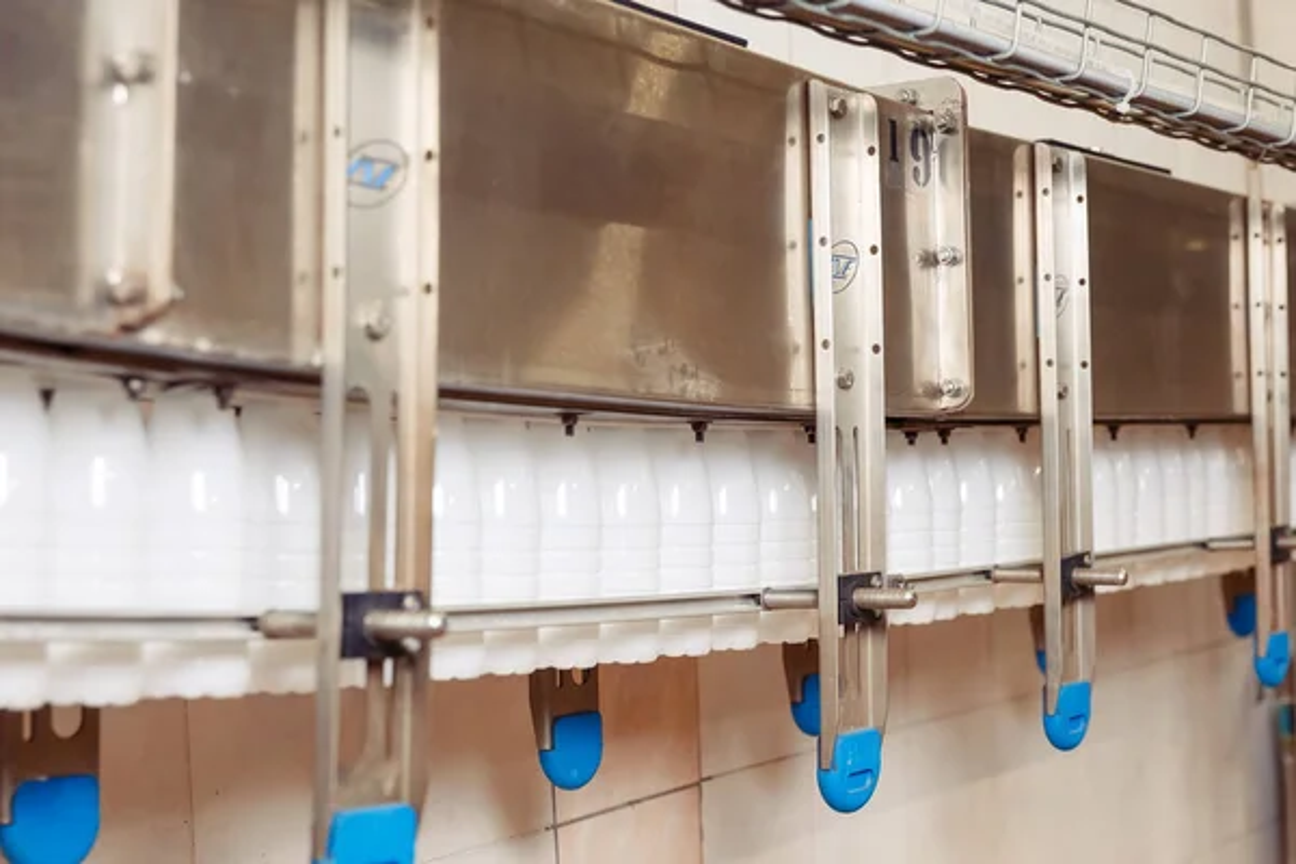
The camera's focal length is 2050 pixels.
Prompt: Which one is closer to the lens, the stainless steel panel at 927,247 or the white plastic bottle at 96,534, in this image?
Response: The white plastic bottle

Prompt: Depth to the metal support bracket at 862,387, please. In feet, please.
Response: About 5.6 feet

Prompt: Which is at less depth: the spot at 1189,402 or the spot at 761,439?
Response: The spot at 761,439

